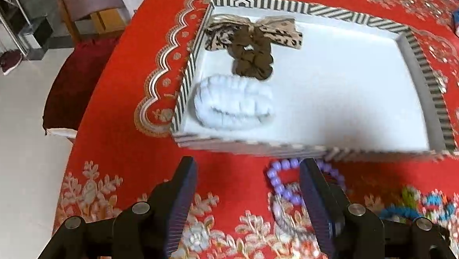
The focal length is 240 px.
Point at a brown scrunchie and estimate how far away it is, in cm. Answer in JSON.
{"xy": [253, 63], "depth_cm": 27.7}
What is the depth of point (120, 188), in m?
0.21
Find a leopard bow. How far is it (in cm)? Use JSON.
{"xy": [279, 29], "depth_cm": 30.4}
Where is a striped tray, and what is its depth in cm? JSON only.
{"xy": [359, 93], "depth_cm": 28.6}
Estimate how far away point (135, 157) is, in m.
0.23
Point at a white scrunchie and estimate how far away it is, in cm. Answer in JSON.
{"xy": [227, 102], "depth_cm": 23.0}
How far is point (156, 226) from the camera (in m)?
0.07
